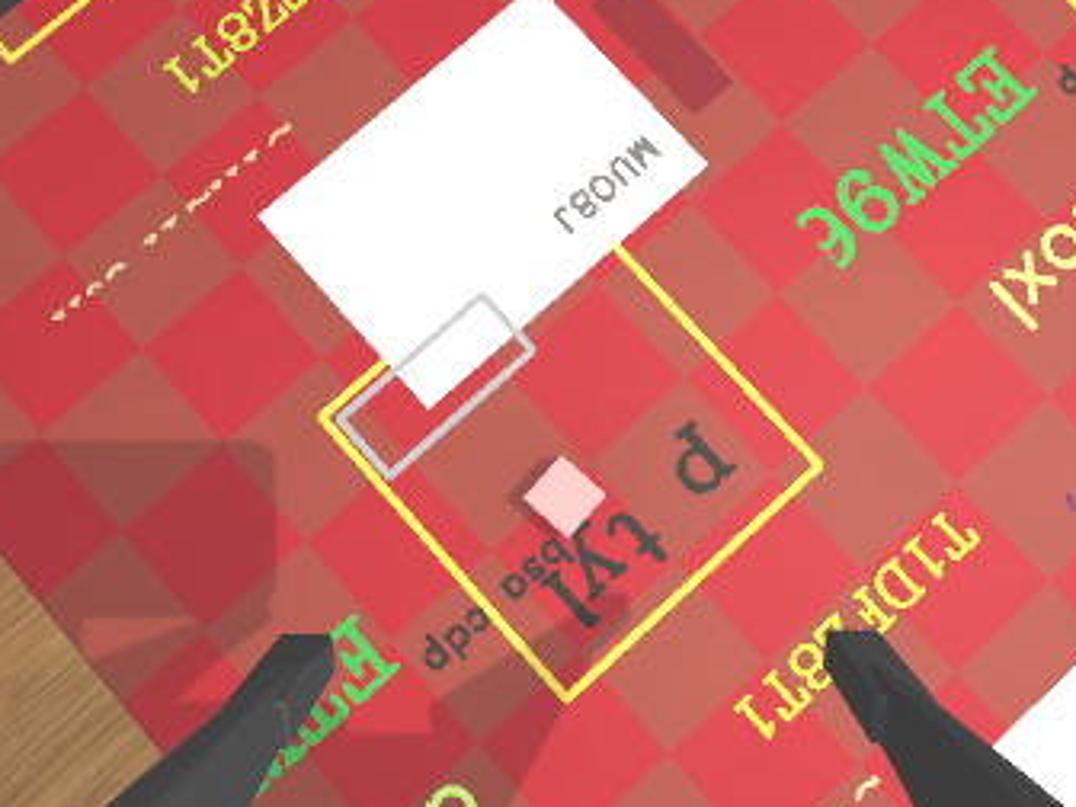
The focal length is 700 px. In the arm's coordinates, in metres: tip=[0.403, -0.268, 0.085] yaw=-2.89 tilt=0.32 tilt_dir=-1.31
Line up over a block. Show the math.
Block: pixel (565, 497)
Spot straight below the gripper: (579, 587)
Gap right in the image ≈ -0.005 m
Gap up in the image ≈ 0.032 m
Image right, in the arm's axes = (cos(yaw), sin(yaw)) = (cos(-2.89), sin(-2.89)) = (-0.969, -0.249)
Image up, in the arm's axes = (-sin(yaw), cos(yaw)) = (0.249, -0.969)
Move = gap right × image right + gap up × image up = -0.005 × (-0.969, -0.249) + 0.032 × (0.249, -0.969) = (0.013, -0.030) m
Goal = tip + move = (0.403, -0.268) + (0.013, -0.030) = (0.416, -0.298) m
Distance to move = √(0.013² + (-0.030)²) = 0.033 m
Lined up already (within 0.02 m)? 0.033 ≥ 0.02, so no
